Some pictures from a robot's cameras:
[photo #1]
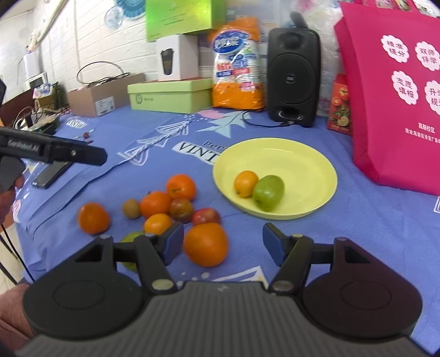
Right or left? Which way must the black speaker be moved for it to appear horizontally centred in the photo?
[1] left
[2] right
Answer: 1
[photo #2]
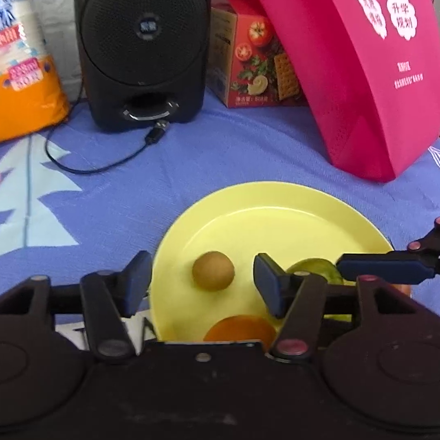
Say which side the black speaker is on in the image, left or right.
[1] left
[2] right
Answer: 1
